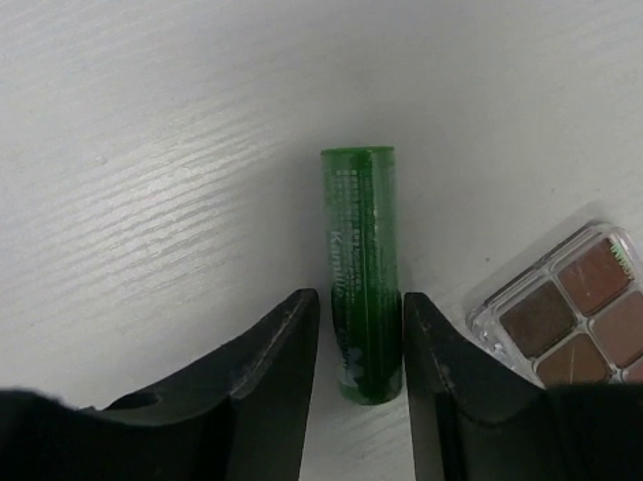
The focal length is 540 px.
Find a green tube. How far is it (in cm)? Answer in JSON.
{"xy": [363, 248], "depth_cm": 13.1}
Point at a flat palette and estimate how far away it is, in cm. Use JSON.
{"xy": [584, 314], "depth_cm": 15.8}
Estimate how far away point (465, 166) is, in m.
0.148
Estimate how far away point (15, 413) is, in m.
0.033
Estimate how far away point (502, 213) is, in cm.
15.2
